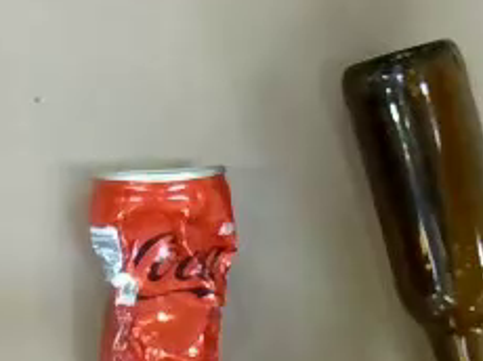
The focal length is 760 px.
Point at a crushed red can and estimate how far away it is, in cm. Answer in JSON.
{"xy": [160, 223], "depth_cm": 22.7}
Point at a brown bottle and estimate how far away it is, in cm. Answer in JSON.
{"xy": [408, 97], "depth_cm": 22.9}
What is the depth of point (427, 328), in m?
0.253
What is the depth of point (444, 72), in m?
0.229
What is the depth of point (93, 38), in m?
0.240
